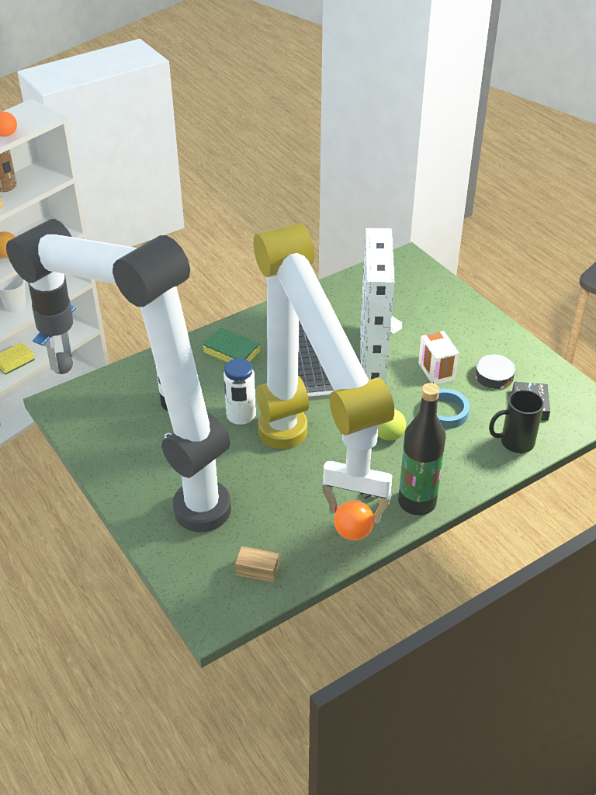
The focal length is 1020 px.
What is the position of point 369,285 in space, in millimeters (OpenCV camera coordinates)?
(144, -227, 2068)

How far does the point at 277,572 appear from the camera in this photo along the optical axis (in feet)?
6.195

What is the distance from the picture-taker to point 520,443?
209.0 centimetres

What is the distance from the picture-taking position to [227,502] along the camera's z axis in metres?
1.967

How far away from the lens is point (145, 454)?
6.917 feet

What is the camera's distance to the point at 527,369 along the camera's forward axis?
229.8 centimetres

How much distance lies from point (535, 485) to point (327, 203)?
1.144 meters

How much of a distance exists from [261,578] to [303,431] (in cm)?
36.4

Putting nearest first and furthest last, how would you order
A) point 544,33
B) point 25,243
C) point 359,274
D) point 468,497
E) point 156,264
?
point 156,264
point 25,243
point 468,497
point 359,274
point 544,33

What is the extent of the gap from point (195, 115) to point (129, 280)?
3368mm

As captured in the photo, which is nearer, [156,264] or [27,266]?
[156,264]

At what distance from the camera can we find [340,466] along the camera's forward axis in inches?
71.77

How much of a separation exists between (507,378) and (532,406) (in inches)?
5.79

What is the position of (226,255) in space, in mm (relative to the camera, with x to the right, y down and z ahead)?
(-279, -551, 3965)

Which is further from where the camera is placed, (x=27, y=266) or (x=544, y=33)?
(x=544, y=33)

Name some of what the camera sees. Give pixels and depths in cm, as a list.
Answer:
- can (494, 372): 224.0 cm
- block (257, 564): 185.9 cm

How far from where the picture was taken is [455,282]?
2.535m

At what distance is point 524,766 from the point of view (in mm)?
1925
